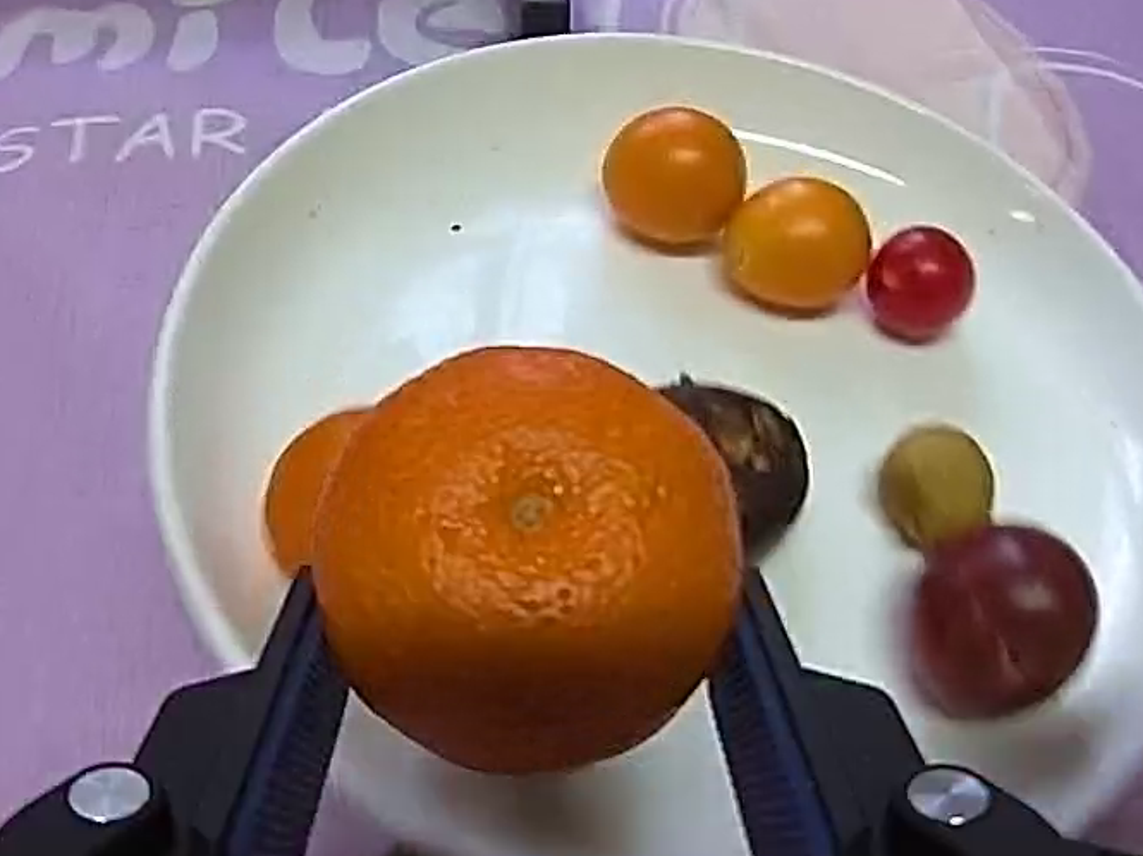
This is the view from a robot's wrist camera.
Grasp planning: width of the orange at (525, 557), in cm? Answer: about 4.2 cm
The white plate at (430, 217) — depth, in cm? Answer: about 29.1 cm
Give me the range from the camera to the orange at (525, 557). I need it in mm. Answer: about 94 mm
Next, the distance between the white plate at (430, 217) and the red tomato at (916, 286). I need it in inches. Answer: about 5.2 in
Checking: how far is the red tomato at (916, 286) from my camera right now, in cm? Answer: about 26.4 cm
